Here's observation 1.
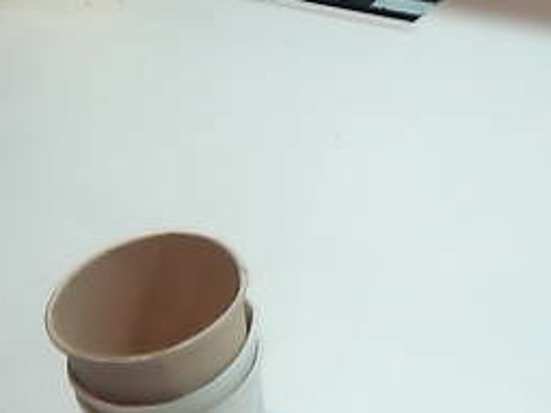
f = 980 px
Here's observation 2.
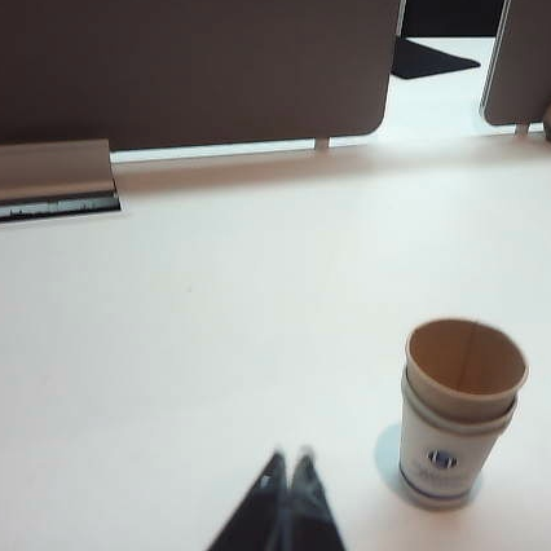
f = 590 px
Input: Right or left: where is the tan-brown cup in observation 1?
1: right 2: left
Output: 2
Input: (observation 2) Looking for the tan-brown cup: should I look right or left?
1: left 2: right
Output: 2
